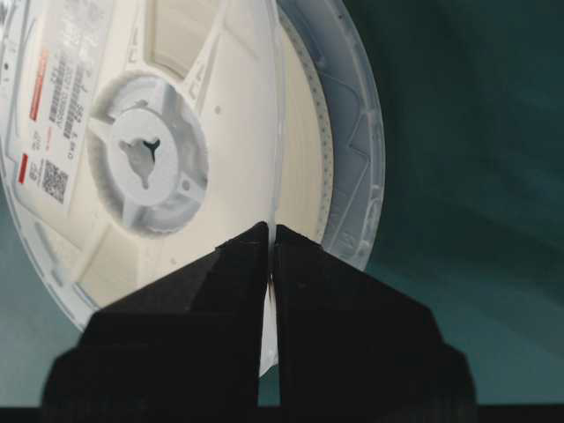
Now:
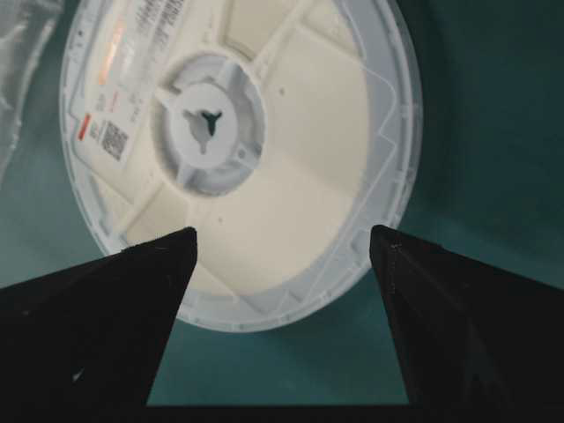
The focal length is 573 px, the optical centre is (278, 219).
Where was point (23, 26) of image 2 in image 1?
out of view
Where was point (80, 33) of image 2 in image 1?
[6, 66]
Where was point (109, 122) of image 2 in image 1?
[47, 162]
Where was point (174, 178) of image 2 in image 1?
[120, 218]
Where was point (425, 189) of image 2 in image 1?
[396, 209]
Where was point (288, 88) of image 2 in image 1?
[227, 106]
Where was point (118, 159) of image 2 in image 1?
[61, 202]
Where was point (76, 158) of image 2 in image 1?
[19, 204]
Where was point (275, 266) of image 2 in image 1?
hidden
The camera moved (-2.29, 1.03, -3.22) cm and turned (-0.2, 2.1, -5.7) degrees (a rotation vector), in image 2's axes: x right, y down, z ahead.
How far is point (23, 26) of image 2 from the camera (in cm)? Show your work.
In image 1: out of view, so can't triangulate
Estimated depth ≈ 30.1 cm
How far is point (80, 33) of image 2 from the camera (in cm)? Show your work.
In image 1: (6, 66)
Lens distortion: small
Without the rotation = (6, 66) rotated by (0.2, -2.1, 5.7) degrees = (-3, 33)
Shift in x = -3 - 80 = -83 px
Pixels from centre = -3 - 278 = -281 px
Depth = (focal length × move right - pixels from centre × move ahead) / shift = (573 × (-2.29) - (-281) × (-3.22)) / (-83) = (-1312.17 - 904.82) / (-83) = -2216.99 / (-83) = 26.7 cm
